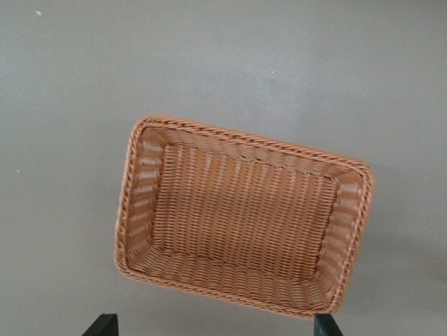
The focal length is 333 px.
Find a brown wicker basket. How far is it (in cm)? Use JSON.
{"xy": [132, 200], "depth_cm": 48.0}
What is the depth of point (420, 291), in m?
0.539
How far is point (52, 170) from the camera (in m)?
0.533
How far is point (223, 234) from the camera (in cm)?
53.3
